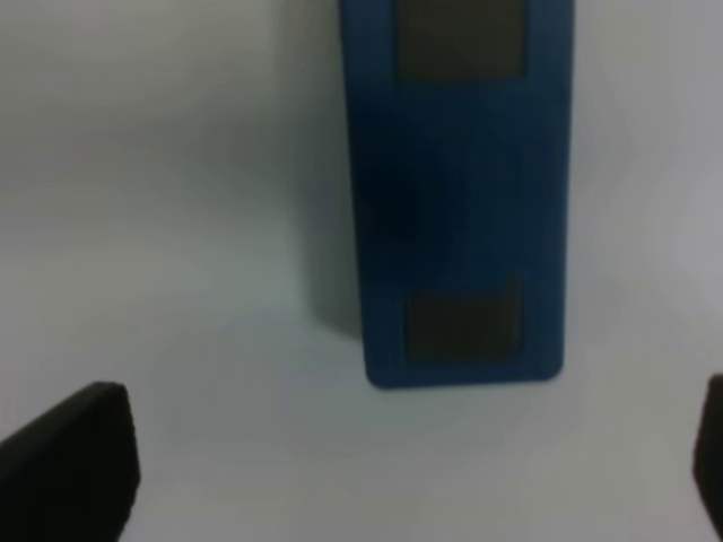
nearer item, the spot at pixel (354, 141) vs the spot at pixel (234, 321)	The spot at pixel (354, 141)
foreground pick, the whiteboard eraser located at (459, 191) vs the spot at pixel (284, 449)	The whiteboard eraser located at (459, 191)
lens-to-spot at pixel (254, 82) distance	17 centimeters
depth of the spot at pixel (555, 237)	16 centimeters
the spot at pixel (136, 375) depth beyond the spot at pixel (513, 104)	5 centimeters
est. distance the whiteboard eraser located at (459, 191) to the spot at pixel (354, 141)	3 centimeters
